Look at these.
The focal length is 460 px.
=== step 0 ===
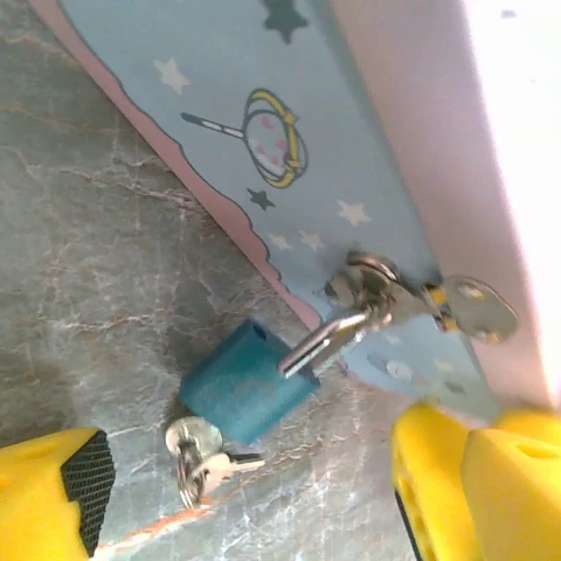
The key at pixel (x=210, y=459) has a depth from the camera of 12.9 cm.
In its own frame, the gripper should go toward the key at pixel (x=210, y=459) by 2.1 cm left and 2.9 cm down.
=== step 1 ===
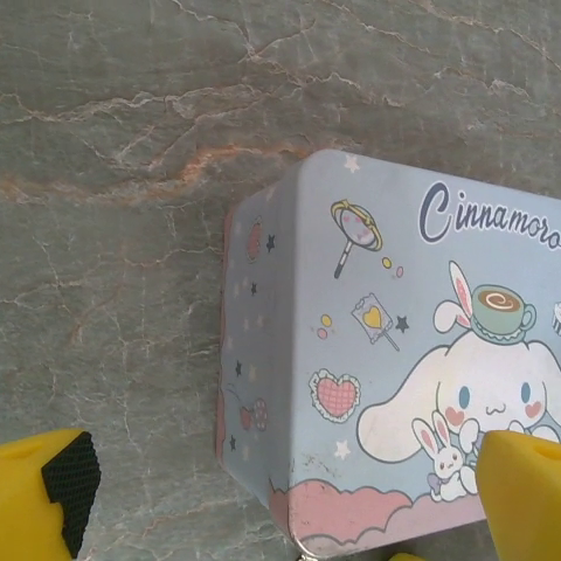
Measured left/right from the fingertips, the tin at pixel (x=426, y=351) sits 4.8 cm right.
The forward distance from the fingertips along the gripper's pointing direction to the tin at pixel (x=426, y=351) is 6.3 cm.
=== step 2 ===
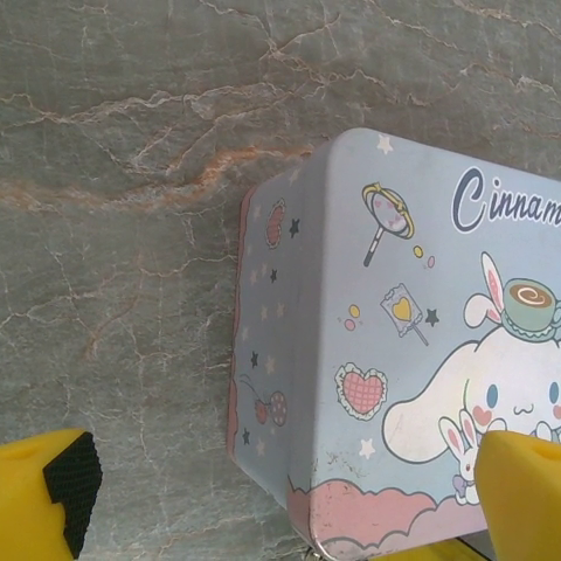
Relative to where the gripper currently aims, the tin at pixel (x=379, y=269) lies 2.8 cm right and 1.5 cm up.
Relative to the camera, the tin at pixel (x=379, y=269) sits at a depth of 13.8 cm.
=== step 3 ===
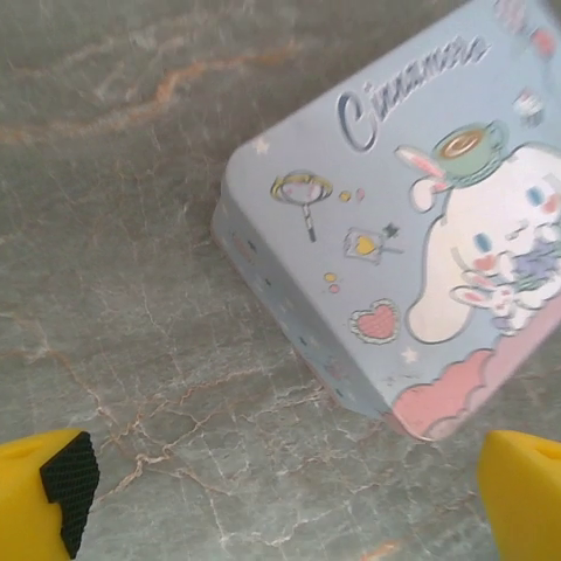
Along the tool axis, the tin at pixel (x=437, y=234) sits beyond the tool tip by 9.7 cm.
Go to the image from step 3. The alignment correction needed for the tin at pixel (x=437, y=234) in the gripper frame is 5.8 cm right and 1.2 cm up.
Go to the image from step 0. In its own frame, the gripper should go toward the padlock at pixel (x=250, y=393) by 0.8 cm left and 0.1 cm up.
